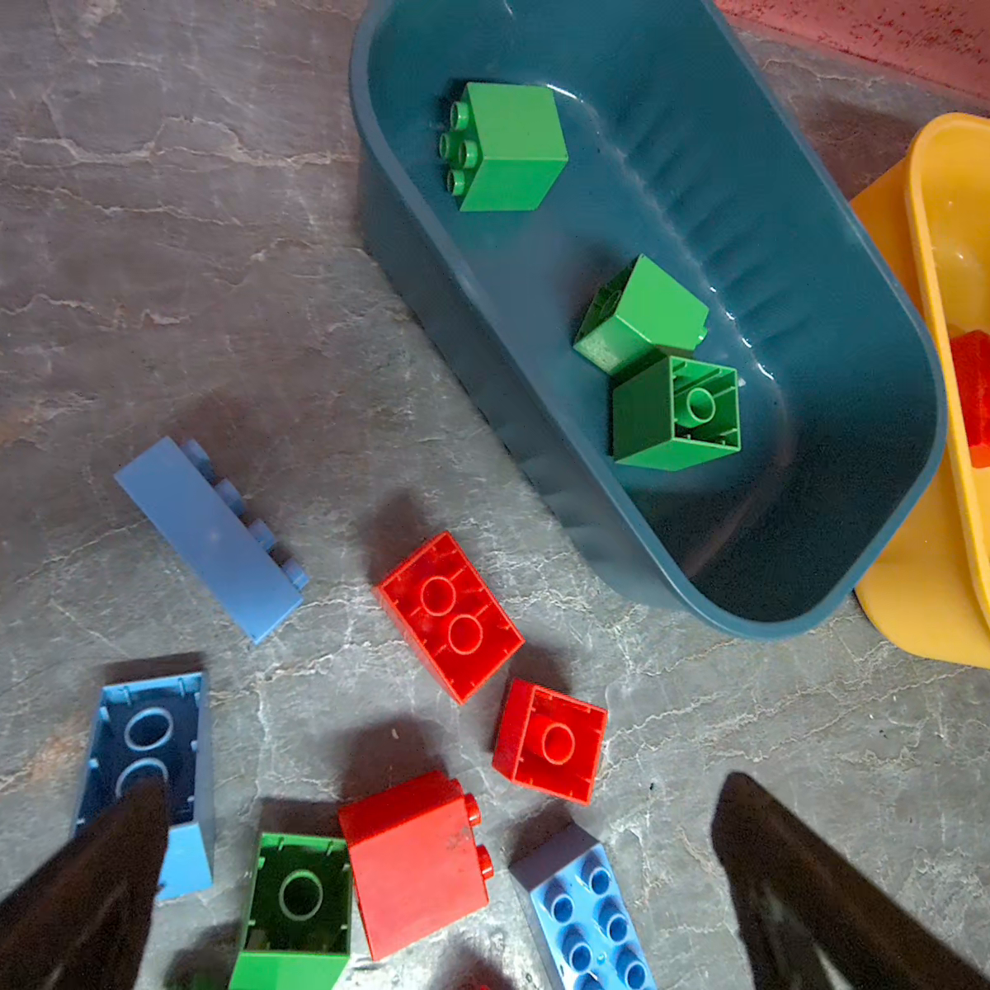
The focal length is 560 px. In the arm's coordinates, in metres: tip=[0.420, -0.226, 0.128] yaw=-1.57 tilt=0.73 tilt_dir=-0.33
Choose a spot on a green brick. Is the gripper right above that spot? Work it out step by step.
Green brick: at (675, 407)
Where the gripper would land: (347, 711)
Gap right in the image ≈ 0.120 m
Gap up in the image ≈ 0.105 m
Image right, in the arm's axes = (cos(yaw), sin(yaw)) = (cos(-1.57), sin(-1.57)) = (0.001, -1.000)
Image up, in the arm's axes = (-sin(yaw), cos(yaw)) = (1.000, 0.001)
Move = gap right × image right + gap up × image up = 0.120 × (0.001, -1.000) + 0.105 × (1.000, 0.001) = (0.105, -0.120) m
New position = tip + move = (0.420, -0.226) + (0.105, -0.120) = (0.525, -0.346) m
Distance to move = √(0.105² + (-0.120)²) = 0.159 m
Lined up (within 0.02 m)? 0.159 ≥ 0.02, so no
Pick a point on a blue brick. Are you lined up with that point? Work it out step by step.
Blue brick: at (196, 510)
Where the gripper would land: (347, 711)
Gap right in the image ≈ -0.051 m
Gap up in the image ≈ 0.061 m
Image right, in the arm's axes = (cos(yaw), sin(yaw)) = (cos(-1.57), sin(-1.57)) = (0.001, -1.000)
Image up, in the arm's axes = (-sin(yaw), cos(yaw)) = (1.000, 0.001)
Move = gap right × image right + gap up × image up = -0.051 × (0.001, -1.000) + 0.061 × (1.000, 0.001) = (0.061, 0.051) m
New position = tip + move = (0.420, -0.226) + (0.061, 0.051) = (0.481, -0.175) m
Distance to move = √(0.061² + 0.051²) = 0.080 m
Lined up (within 0.02 m)? 0.080 ≥ 0.02, so no
